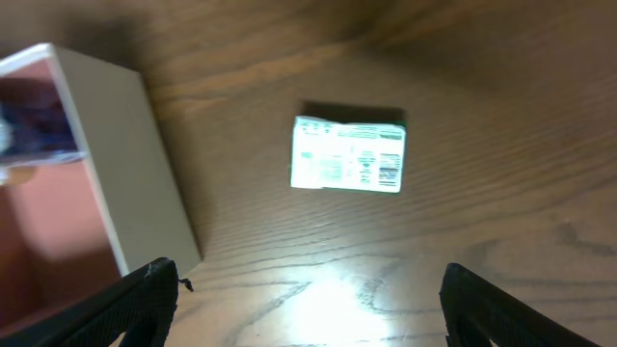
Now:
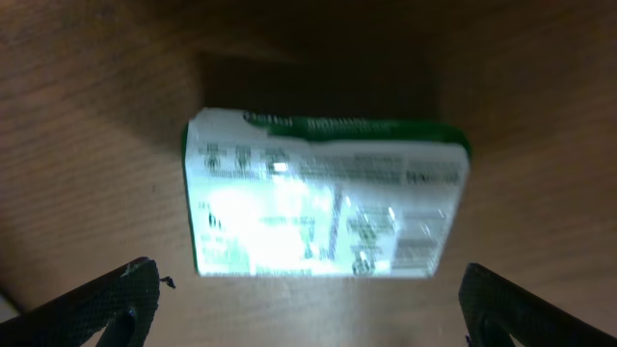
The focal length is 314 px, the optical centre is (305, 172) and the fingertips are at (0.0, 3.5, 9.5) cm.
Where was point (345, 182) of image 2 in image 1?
[355, 137]
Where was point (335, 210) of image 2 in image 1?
[351, 152]
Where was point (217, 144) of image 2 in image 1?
[306, 122]
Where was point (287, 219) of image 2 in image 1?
[333, 153]
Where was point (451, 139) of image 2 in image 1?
[398, 124]
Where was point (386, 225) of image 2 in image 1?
[373, 158]
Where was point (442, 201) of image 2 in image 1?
[396, 147]
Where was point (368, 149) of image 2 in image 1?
[364, 126]
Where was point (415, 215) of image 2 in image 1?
[385, 153]
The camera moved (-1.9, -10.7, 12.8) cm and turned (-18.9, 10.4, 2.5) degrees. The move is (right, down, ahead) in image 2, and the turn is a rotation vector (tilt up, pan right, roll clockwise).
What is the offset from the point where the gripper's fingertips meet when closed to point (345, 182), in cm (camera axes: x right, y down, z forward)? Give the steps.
Match in image 1: (355, 137)
Lens distortion: small
Corrected for the turn = (355, 137) rotated by (18.9, -10.4, -2.5) degrees = (295, 24)
Parallax in y = 24 - 182 = -158 px
Pixels from centre = 24 - 172 = -148 px
Depth = (focal length * move down - pixels from centre * move ahead) / parallax = (314 * (-10.7) - (-148) * 12.8) / (-158) = (-3359.8 - (-1894.4)) / (-158) = -1465.4 / (-158) = 9.3 cm
Right of the camera = (x - centre x) * depth / focal length = (345 - 305) * 9.3 / 314 = 1.2 cm
Down from the camera = (y - centre y) * depth / focal length = (182 - 172) * 9.3 / 314 = 0.3 cm
Offset = (right, down, depth) - fingertips = (1.2, 0.3, 9.3) - (0.0, 3.5, 9.5) = (1.2, -3.2, -0.2) cm
If I closed now, would that point be between the fingertips? no
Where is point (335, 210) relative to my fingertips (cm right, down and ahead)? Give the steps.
Match in image 1: (351, 152)
Lens distortion: small
Corrected for the turn = (351, 152) rotated by (18.9, -10.4, -2.5) degrees = (291, 41)
Parallax in y = 41 - 210 = -169 px
Pixels from centre = 41 - 172 = -131 px
Depth = (focal length * move down - pixels from centre * move ahead) / parallax = (314 * (-10.7) - (-131) * 12.8) / (-169) = (-3359.8 - (-1676.8)) / (-169) = -1683 / (-169) = 10.0 cm
Right of the camera = (x - centre x) * depth / focal length = (335 - 305) * 10.0 / 314 = 1.0 cm
Down from the camera = (y - centre y) * depth / focal length = (210 - 172) * 10.0 / 314 = 1.2 cm
Offset = (right, down, depth) - fingertips = (1.0, 1.2, 10.0) - (0.0, 3.5, 9.5) = (1.0, -2.3, 0.5) cm
If I closed now, would that point be between the fingertips? no
